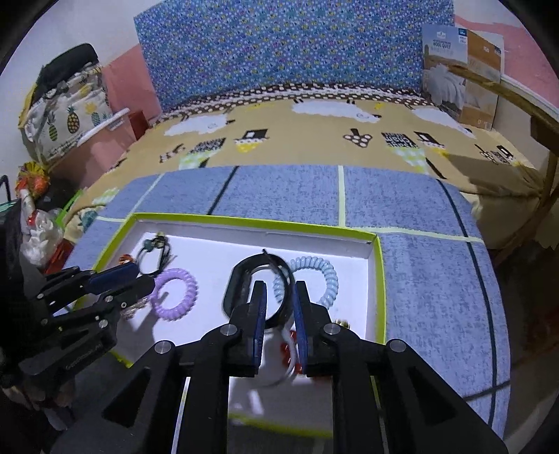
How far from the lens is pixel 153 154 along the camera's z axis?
0.606 metres

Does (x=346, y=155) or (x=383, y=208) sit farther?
(x=346, y=155)

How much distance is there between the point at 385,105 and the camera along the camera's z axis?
29.31 inches

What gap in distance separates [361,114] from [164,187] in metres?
0.699

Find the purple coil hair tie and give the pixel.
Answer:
(174, 293)

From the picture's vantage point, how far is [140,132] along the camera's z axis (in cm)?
99.1

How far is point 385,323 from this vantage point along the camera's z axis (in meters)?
0.113

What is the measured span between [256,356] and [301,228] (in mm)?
126

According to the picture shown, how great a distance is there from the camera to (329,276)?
0.171m

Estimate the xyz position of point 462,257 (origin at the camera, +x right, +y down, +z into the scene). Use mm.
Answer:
(192, 24, 162)

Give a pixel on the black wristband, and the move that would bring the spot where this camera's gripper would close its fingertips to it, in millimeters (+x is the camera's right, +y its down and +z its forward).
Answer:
(241, 279), offset (-30, -1, 38)

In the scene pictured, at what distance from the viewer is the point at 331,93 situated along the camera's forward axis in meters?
0.879

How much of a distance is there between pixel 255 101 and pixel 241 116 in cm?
23.3

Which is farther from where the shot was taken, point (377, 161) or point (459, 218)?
point (377, 161)

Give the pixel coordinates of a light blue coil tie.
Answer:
(329,278)

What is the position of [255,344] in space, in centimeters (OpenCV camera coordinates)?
(-0.8, 4.1, 7.3)

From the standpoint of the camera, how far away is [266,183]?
278mm

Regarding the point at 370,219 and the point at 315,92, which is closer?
the point at 370,219

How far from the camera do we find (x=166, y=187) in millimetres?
315

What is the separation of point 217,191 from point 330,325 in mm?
247
